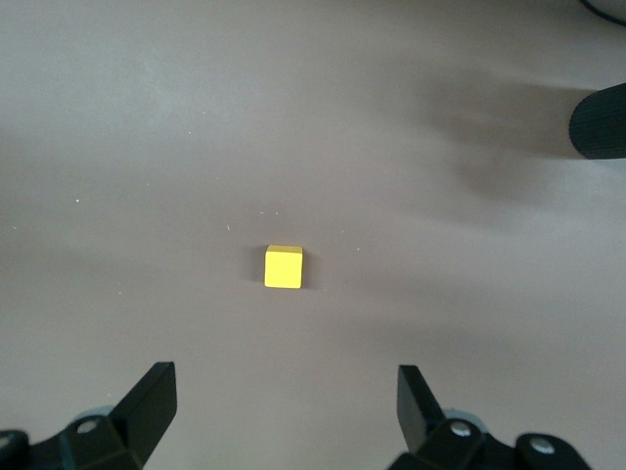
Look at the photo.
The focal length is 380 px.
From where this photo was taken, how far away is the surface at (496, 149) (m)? 0.543 meters.
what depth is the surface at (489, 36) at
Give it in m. 0.518 meters.
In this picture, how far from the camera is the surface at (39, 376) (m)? 0.590 meters.
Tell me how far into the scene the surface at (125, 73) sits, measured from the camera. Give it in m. 0.518 meters.
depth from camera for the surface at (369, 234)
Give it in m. 0.561 meters.
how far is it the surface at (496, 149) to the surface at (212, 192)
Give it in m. 0.414 meters.
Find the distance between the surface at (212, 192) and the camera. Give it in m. 0.547 meters.
